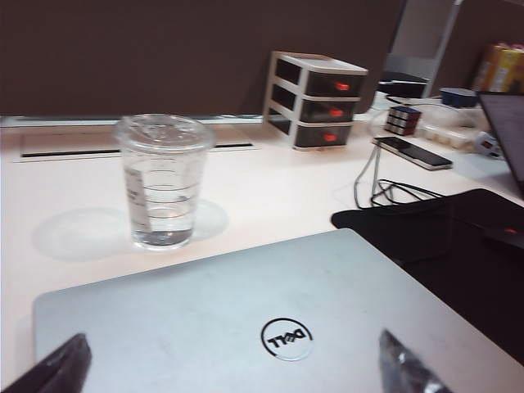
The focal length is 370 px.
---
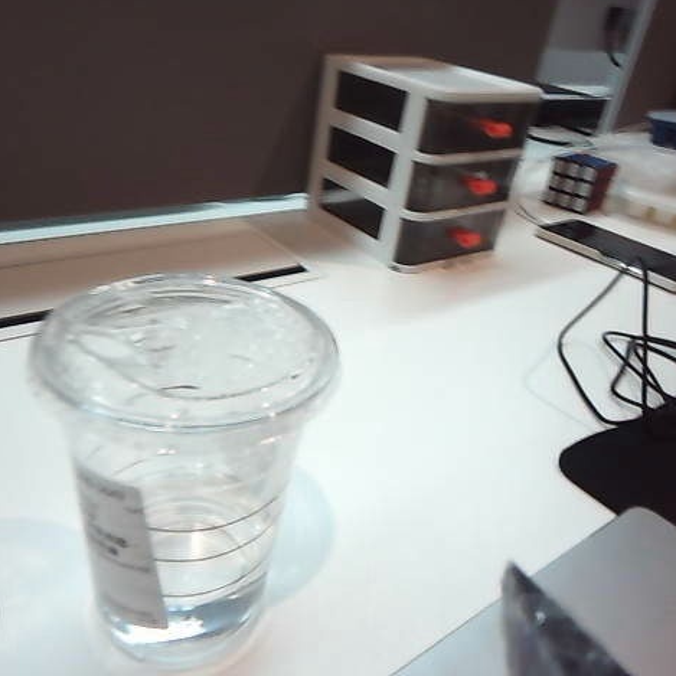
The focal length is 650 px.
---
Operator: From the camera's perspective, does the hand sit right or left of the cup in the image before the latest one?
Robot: Right.
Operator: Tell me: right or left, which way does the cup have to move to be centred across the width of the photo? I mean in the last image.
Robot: Right.
